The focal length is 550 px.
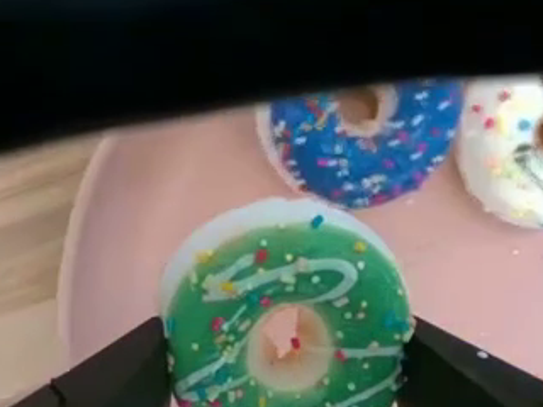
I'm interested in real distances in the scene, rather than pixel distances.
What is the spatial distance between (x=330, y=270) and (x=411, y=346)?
20mm

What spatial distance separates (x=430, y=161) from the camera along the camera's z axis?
0.156 m

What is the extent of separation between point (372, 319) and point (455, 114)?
3.15 inches

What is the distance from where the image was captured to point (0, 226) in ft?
0.545

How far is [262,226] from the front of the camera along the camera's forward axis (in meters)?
0.095

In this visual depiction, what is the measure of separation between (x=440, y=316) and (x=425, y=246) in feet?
0.083

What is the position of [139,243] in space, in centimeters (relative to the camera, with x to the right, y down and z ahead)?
(-3.7, 1.1, 15.4)

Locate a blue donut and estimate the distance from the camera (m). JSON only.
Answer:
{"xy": [360, 133], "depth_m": 0.152}

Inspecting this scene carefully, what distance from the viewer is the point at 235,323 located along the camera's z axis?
0.310 ft

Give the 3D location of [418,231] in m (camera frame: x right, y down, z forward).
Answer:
(0.044, 0.009, 0.171)

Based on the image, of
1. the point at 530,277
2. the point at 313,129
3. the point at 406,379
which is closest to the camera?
the point at 406,379

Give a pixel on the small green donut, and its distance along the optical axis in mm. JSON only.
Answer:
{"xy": [287, 353], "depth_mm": 103}

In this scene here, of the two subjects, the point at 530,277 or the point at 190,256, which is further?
the point at 530,277

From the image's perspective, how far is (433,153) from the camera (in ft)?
0.511

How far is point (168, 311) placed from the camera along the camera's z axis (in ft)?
0.314

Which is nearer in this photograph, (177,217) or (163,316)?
(163,316)

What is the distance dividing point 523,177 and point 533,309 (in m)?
0.053

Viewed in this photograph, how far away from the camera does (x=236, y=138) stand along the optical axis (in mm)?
152

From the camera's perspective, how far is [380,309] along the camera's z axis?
97 mm
